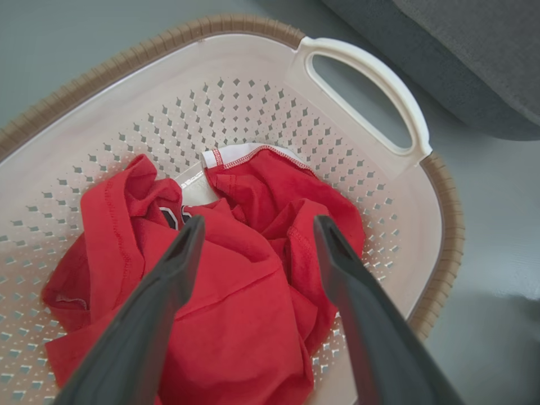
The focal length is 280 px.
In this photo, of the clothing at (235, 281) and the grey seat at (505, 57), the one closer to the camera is the clothing.
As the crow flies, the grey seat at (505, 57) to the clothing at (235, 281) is 12 inches.
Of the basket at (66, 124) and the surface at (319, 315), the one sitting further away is the surface at (319, 315).
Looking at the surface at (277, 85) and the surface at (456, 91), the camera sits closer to the surface at (277, 85).
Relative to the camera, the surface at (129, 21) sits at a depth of 13 inches.
